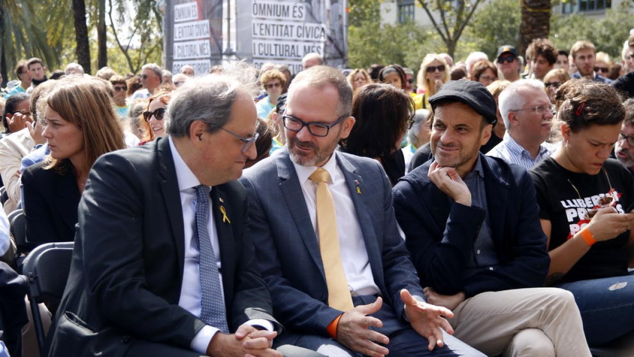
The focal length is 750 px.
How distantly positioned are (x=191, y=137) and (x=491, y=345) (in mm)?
1793

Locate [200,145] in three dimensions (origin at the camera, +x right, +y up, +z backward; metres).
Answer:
(-0.48, 0.13, -3.09)

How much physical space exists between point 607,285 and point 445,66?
588cm

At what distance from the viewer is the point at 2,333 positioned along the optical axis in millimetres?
3174

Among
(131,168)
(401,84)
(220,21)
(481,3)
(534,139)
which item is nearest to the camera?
(131,168)

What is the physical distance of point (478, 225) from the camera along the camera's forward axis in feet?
12.3

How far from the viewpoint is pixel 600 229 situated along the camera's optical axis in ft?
13.3

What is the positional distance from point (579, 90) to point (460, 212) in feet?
4.08

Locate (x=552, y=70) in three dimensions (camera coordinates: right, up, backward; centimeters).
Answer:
(253, 116, -809)

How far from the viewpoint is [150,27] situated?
3838 cm

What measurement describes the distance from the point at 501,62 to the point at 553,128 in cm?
549

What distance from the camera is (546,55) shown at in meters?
9.32

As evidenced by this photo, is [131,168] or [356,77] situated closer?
[131,168]

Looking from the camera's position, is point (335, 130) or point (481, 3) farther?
point (481, 3)

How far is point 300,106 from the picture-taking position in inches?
142

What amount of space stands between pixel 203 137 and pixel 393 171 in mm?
2174

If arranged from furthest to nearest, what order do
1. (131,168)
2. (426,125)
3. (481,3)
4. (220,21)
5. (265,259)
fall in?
1. (481,3)
2. (220,21)
3. (426,125)
4. (265,259)
5. (131,168)

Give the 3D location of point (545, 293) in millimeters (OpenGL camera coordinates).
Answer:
(1086, -547, -3578)

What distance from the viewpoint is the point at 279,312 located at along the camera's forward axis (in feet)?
11.2

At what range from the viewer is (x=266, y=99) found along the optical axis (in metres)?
9.81

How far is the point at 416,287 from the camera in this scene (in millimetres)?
3617

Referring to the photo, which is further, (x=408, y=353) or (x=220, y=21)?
(x=220, y=21)

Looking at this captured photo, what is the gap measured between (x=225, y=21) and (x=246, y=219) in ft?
34.3
